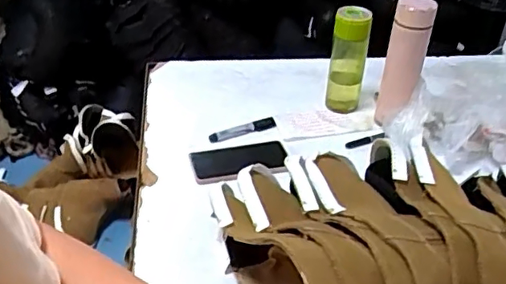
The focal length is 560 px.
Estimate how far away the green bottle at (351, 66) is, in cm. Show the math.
Endpoints: (355, 6), (340, 113)
Actual size ~ 20.5 cm
Size in pixels = sqrt((355 - 340)**2 + (113 - 6)**2) = 108 px
Depth = focal length * actual size / size in pixels = 560 * 20.5 / 108 = 106.3 cm
